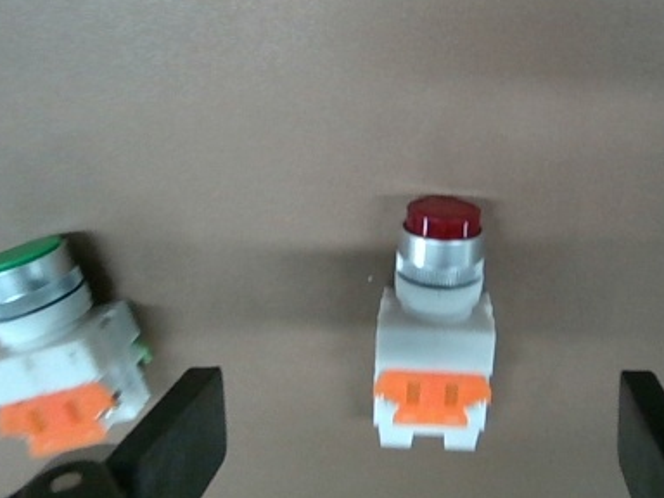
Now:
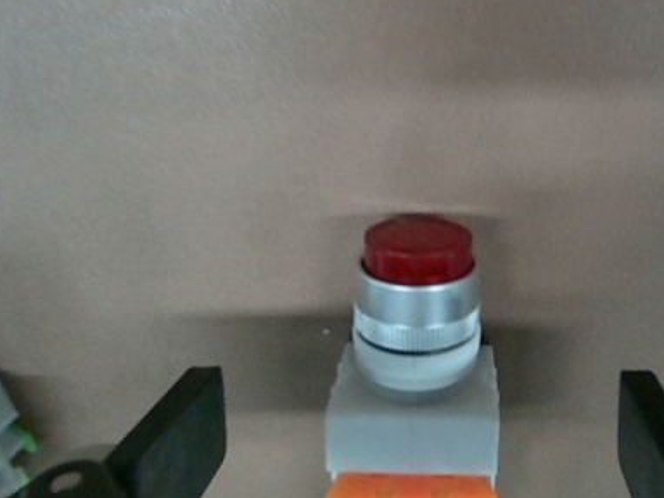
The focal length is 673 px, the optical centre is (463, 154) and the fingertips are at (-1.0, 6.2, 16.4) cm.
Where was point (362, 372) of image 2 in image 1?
[400, 299]
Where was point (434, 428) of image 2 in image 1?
[449, 340]
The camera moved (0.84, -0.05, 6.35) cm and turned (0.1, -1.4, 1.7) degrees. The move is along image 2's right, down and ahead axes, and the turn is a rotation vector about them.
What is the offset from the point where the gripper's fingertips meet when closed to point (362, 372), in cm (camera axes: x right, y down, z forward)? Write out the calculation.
Same point in image 1: (400, 299)
Lens distortion: small
Corrected for the turn = (400, 299) rotated by (-0.1, 1.4, -1.7) degrees = (421, 302)
Disparity in y = 302 - 372 = -70 px
Pixels from centre = 302 - 154 = 148 px
Depth = (focal length · move down - pixels from centre · move ahead) / disparity = (673 · (-0.05) - 148 · 6.35) / (-70) = (-33.65 - 939.8) / (-70) = -973.45 / (-70) = 13.9 cm
Right of the camera = (x - centre x) · depth / focal length = (362 - 463) · 13.9 / 673 = -2.1 cm
Down from the camera = (y - centre y) · depth / focal length = (372 - 154) · 13.9 / 673 = 4.5 cm
Offset = (right, down, depth) - fingertips = (-2.1, 4.5, 13.9) - (-1.0, 6.2, 16.4) = (-1.1, -1.7, -2.5) cm
Between the fingers? no
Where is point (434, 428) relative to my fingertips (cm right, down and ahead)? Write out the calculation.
Same point in image 1: (449, 340)
Lens distortion: small
Corrected for the turn = (449, 340) rotated by (-0.1, 1.4, -1.7) degrees = (471, 341)
Disparity in y = 341 - 428 = -87 px
Pixels from centre = 341 - 154 = 187 px
Depth = (focal length · move down - pixels from centre · move ahead) / disparity = (673 · (-0.05) - 187 · 6.35) / (-87) = (-33.65 - 1187.45) / (-87) = -1221.1 / (-87) = 14.0 cm
Right of the camera = (x - centre x) · depth / focal length = (434 - 463) · 14.0 / 673 = -0.6 cm
Down from the camera = (y - centre y) · depth / focal length = (428 - 154) · 14.0 / 673 = 5.7 cm
Offset = (right, down, depth) - fingertips = (-0.6, 5.7, 14.0) - (-1.0, 6.2, 16.4) = (0.4, -0.5, -2.4) cm
Between the fingers? yes
